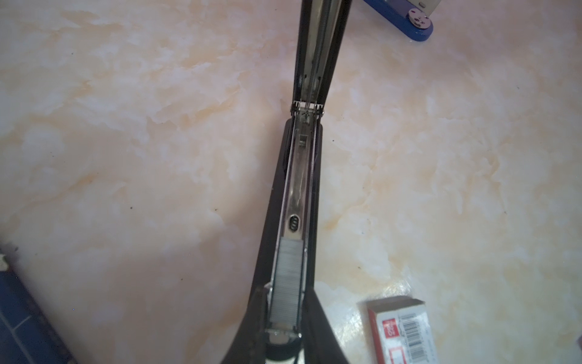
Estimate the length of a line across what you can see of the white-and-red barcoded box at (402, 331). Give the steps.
Actual span ≈ 4.1 cm
Edge pixels: (373, 338), (430, 326)
Span in pixels = √((430 − 373)² + (338 − 326)²) = 58 px
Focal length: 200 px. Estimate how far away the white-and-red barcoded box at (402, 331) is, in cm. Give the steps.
Distance from the camera = focal length × actual span / span in pixels = 200 × 4.1 / 58 = 14.1 cm
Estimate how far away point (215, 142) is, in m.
0.166
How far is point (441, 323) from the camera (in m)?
0.153
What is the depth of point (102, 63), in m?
0.171
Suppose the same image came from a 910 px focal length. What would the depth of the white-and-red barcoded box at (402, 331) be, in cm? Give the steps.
Distance from the camera = focal length × actual span / span in pixels = 910 × 4.1 / 58 = 64.3 cm
